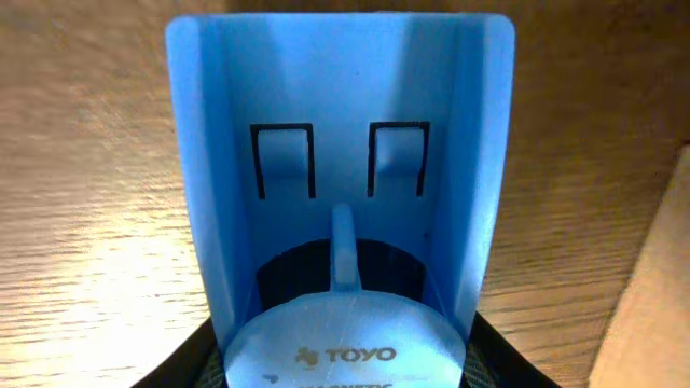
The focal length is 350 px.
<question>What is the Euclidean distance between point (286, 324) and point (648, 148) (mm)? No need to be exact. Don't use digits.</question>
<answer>ninety-five millimetres</answer>
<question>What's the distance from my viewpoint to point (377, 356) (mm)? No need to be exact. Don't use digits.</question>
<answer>sixty-seven millimetres</answer>
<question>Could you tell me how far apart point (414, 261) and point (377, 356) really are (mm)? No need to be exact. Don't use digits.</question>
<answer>twenty-two millimetres</answer>
